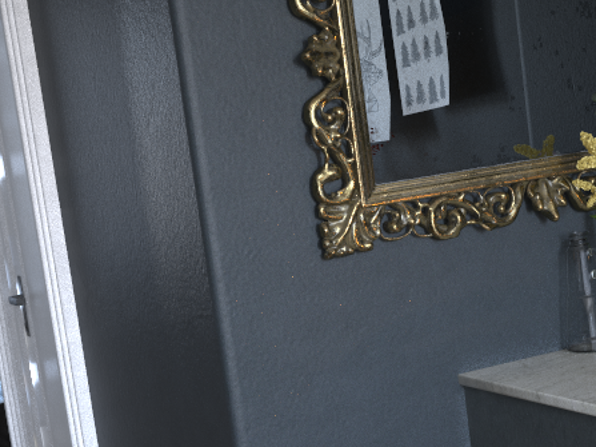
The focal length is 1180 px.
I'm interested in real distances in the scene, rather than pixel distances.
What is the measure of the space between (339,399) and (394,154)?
50 cm

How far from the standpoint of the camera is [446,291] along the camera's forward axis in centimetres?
243

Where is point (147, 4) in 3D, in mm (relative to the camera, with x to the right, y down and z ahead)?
(-292, -421, 2303)

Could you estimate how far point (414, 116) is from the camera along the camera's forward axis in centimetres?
237

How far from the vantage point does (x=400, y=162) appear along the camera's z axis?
236cm

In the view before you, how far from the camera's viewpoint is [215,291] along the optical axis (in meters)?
2.22

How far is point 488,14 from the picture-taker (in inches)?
96.2

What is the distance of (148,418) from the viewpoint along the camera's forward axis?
2.75m

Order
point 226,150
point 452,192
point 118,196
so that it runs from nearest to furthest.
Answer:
point 226,150 < point 452,192 < point 118,196

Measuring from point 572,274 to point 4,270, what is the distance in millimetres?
2234

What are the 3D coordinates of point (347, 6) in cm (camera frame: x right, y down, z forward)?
(9, -41, 230)

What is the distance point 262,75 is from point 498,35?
524 mm

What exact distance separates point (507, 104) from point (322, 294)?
22.1 inches

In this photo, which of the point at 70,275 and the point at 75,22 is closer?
the point at 75,22

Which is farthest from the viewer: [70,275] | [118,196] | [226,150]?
[70,275]

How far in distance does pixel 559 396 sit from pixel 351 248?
48 centimetres

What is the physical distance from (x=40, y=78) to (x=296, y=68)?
1.11 m

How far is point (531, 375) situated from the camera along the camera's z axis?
235cm

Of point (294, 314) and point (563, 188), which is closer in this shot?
point (294, 314)

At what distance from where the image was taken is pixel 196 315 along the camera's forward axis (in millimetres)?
2326

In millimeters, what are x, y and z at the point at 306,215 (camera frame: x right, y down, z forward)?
(15, -15, 2295)

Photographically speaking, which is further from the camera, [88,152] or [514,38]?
[88,152]

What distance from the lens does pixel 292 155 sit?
89.8 inches
